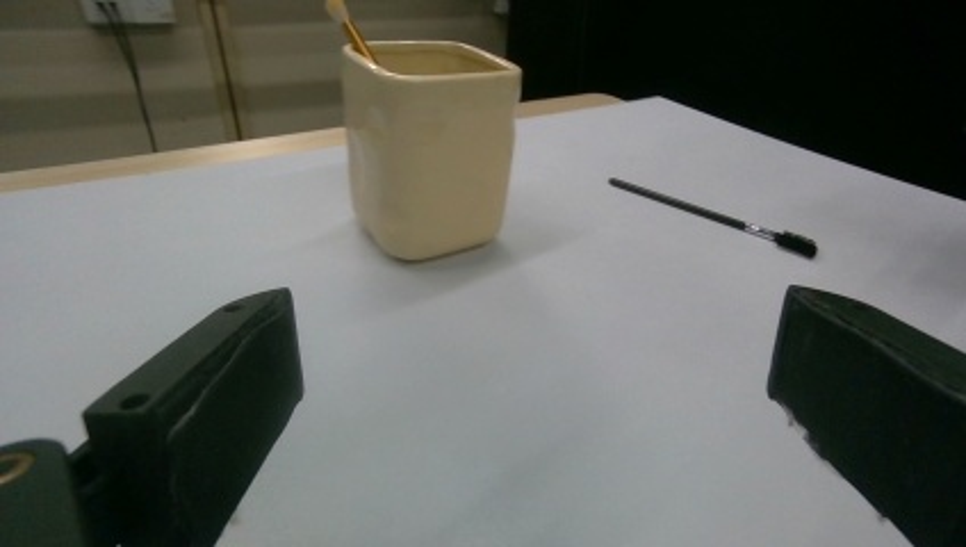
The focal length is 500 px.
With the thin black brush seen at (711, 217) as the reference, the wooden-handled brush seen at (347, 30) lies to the left in the picture.
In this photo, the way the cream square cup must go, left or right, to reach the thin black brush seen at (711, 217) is right.
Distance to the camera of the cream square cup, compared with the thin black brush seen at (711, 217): closer.
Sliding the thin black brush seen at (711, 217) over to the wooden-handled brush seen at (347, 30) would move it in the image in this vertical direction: up.
